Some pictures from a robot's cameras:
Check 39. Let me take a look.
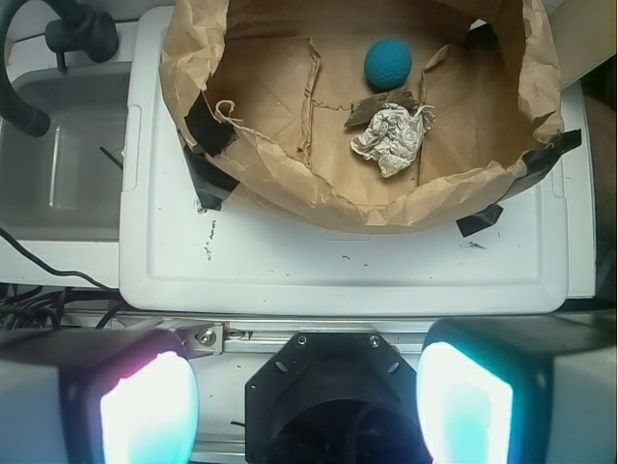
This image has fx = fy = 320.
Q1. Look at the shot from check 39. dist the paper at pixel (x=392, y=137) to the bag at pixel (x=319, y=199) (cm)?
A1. 14.1 cm.

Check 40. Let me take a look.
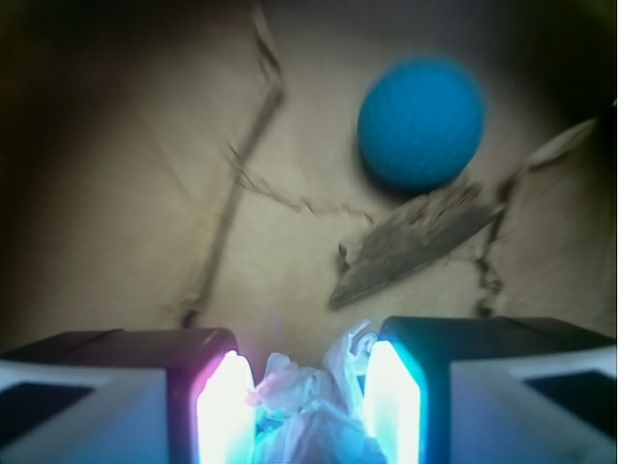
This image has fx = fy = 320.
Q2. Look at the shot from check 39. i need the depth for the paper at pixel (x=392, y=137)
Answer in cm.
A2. 26.3 cm.

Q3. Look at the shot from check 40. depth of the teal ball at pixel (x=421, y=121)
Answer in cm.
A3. 9.5 cm.

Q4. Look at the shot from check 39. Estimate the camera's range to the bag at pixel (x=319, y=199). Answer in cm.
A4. 15.8 cm.

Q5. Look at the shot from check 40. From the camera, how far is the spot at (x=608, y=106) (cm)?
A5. 11.6 cm.

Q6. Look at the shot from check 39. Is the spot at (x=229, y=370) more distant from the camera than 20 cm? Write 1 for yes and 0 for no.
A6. 1

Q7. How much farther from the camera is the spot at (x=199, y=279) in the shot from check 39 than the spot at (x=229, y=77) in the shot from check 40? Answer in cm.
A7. 16.3 cm.

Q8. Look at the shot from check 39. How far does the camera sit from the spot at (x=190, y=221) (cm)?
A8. 28.5 cm.

